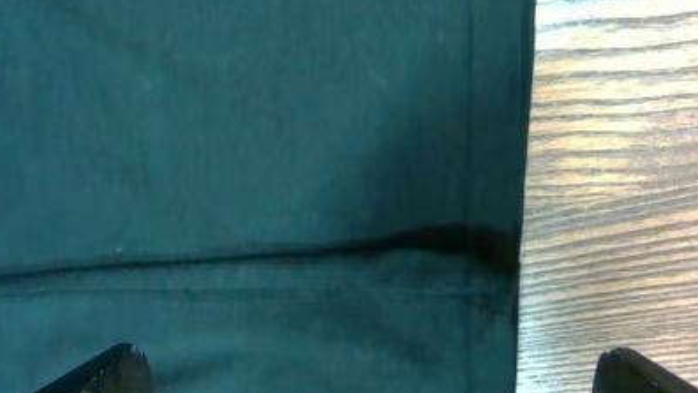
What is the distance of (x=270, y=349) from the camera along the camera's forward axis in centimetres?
23.5

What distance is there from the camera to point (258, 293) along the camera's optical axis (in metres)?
0.231

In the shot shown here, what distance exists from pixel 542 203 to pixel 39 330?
8.50 inches

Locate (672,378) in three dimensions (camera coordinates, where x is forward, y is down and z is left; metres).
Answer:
(0.079, 0.025, -0.045)

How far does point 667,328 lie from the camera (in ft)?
0.697

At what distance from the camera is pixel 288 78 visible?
0.207 metres

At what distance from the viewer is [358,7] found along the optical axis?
0.642 feet

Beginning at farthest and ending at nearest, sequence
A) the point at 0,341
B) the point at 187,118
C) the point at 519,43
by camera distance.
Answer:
the point at 0,341 → the point at 187,118 → the point at 519,43

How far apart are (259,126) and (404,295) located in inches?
3.32

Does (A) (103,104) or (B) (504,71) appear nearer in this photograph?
(B) (504,71)

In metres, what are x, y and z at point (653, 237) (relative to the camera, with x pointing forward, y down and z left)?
(0.204, 0.015, -0.111)

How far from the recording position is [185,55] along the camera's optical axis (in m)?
0.211

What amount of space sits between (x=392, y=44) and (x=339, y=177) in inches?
2.03

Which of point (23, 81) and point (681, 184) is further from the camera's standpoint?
point (23, 81)

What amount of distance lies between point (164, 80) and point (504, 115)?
12.6cm

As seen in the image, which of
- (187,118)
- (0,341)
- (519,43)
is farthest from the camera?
(0,341)

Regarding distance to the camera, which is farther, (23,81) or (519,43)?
(23,81)

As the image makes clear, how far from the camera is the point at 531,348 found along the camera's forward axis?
22.5 centimetres

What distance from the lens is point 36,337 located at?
0.254m

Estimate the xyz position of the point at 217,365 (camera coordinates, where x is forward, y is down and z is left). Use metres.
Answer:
(0.241, 0.069, 0.054)

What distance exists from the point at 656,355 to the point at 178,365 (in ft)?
0.626

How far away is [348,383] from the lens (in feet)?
0.763

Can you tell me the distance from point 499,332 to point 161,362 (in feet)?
0.460
